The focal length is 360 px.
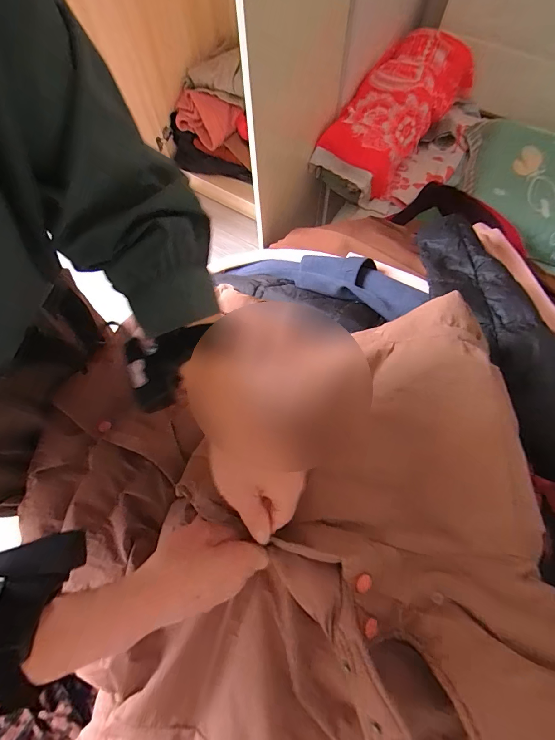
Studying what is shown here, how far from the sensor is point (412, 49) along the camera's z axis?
3.024 ft

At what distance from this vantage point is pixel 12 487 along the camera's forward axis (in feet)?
1.832

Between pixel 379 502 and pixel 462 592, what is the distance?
10.3 centimetres

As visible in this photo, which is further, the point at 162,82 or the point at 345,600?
the point at 162,82

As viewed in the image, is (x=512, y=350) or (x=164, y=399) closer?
(x=164, y=399)

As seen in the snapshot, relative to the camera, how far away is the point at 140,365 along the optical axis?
13.56 inches

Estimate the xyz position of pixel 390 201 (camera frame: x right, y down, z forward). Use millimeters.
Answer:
(324, -484, 983)

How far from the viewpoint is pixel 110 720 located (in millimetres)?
412

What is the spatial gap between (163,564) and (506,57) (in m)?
1.384

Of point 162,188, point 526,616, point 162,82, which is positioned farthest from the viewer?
point 162,82

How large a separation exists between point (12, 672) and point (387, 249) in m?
0.770

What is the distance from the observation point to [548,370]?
46.4 centimetres

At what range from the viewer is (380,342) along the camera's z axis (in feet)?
1.525

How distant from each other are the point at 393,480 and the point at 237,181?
1.376m

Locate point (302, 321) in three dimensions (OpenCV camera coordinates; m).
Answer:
(0.040, -0.076, 0.546)

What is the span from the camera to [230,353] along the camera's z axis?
1.595ft

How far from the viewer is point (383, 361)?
1.444ft

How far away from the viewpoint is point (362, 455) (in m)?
0.384

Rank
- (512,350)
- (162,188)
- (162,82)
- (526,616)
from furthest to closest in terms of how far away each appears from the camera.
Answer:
(162,82)
(512,350)
(526,616)
(162,188)

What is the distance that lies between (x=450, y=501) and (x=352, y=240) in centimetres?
57.5

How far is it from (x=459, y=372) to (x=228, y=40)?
57.75 inches

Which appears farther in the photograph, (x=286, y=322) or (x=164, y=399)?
(x=286, y=322)

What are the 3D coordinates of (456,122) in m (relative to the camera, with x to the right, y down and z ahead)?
(0.559, -0.775, 1.042)
